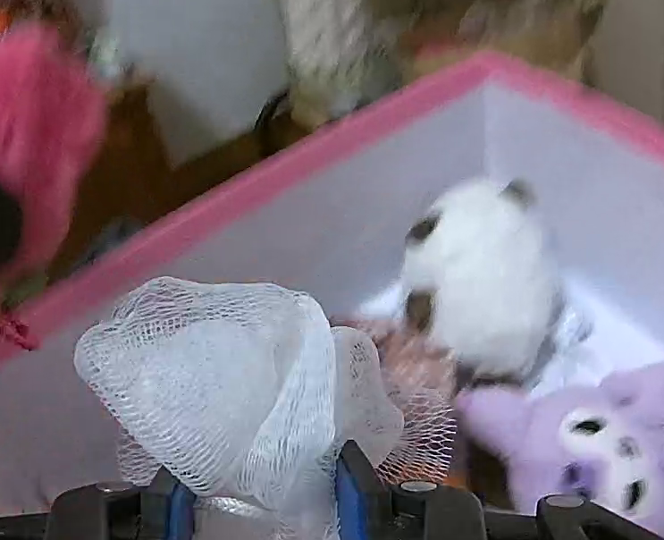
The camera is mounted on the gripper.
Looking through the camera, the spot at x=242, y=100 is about 1568 mm away.
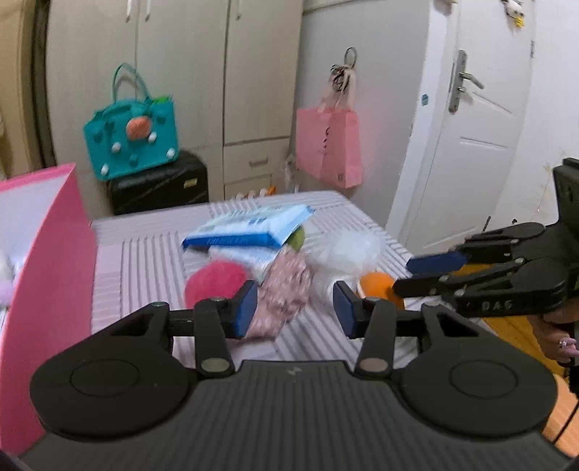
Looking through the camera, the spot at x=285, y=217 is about 264 mm away.
